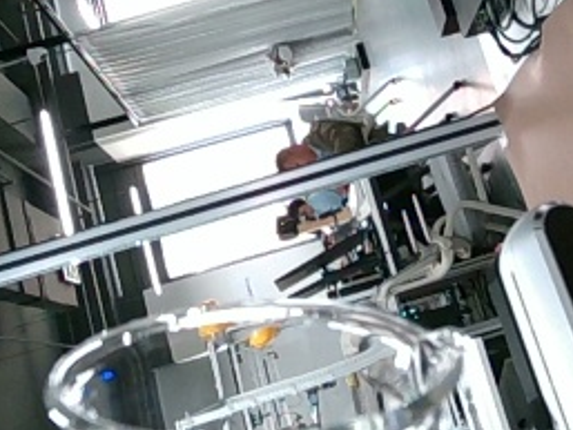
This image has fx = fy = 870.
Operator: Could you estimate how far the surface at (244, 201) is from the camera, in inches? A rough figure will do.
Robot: about 52 inches
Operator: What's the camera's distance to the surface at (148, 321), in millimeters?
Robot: about 128 millimeters
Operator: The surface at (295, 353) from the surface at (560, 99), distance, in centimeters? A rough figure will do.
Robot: about 98 centimeters
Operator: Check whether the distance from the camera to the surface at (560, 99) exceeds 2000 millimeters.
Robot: no
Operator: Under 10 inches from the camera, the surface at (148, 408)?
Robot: yes
